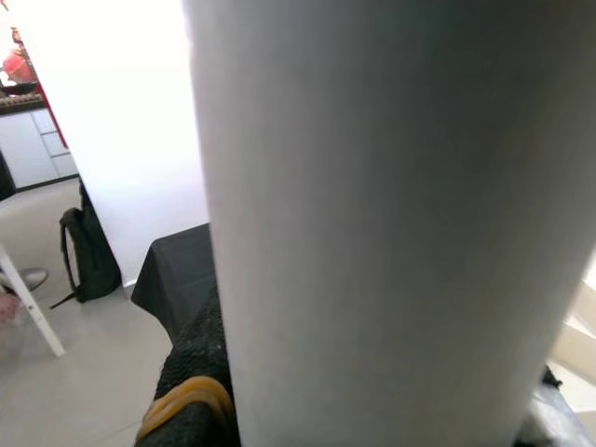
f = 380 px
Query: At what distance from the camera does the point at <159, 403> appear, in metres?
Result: About 0.063 metres.
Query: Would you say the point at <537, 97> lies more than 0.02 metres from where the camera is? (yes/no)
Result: yes
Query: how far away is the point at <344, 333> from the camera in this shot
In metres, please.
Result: The camera is 0.056 metres from the point at <344, 333>.
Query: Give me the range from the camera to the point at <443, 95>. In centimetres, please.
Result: About 4.3 centimetres from the camera.
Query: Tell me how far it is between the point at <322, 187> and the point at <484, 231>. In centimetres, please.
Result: Just about 2.2 centimetres.
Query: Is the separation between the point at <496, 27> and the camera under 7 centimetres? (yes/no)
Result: yes
